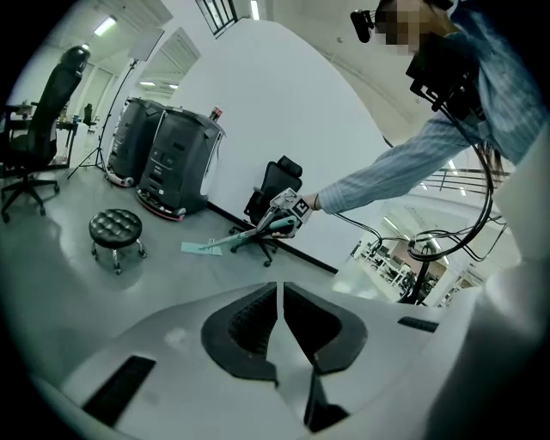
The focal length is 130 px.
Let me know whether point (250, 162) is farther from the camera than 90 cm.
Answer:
Yep.
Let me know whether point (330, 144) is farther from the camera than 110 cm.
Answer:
Yep.
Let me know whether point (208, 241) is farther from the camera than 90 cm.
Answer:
Yep.
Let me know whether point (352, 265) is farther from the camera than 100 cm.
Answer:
Yep.
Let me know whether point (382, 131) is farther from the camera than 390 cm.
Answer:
Yep.
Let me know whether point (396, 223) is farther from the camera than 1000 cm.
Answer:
Nope.
